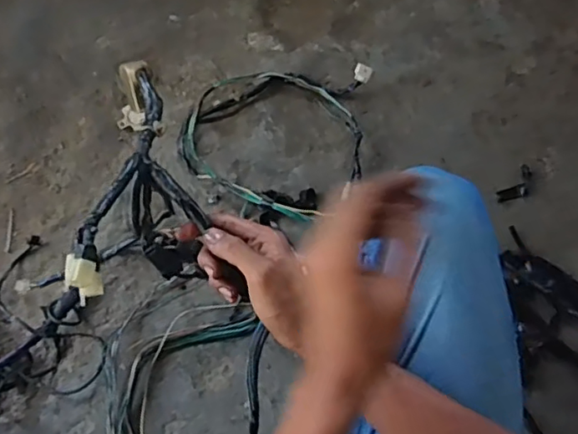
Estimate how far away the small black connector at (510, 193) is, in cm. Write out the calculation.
Endpoints: (497, 197), (528, 189)
Real size ~ 5.2 cm
Size in pixels = sqrt((528 - 497)**2 + (197 - 189)**2) = 32 px
Focal length ~ 570 px
Distance from the camera = focal length * real size / size in pixels = 570 * 5.2 / 32 = 92.6 cm
